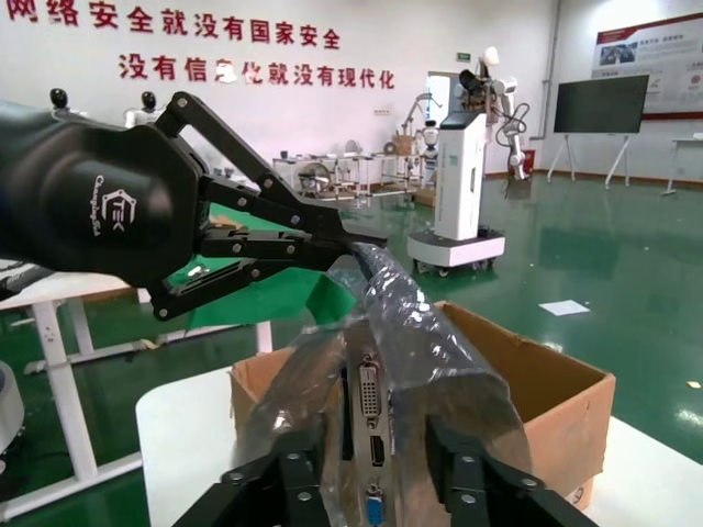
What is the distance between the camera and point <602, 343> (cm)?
Approximately 225.4 centimeters.
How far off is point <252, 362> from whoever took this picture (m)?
Depth: 0.472 meters.
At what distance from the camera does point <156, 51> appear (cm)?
Roughly 543.8 centimeters from the viewpoint.
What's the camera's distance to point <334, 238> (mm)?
The depth is 223 millimeters.
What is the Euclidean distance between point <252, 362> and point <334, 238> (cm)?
approx 29.4 centimeters
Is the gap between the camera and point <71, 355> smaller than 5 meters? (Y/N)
Y
